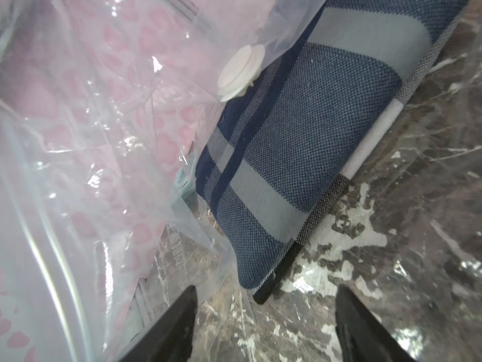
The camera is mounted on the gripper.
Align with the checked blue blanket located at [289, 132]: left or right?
Right.
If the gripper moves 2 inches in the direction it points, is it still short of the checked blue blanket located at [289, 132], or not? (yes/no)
Yes.
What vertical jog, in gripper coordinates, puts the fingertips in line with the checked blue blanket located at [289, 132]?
1.8 inches up.
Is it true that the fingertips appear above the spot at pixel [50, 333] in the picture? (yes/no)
Yes.
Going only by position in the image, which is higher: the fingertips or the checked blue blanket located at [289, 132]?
The checked blue blanket located at [289, 132].
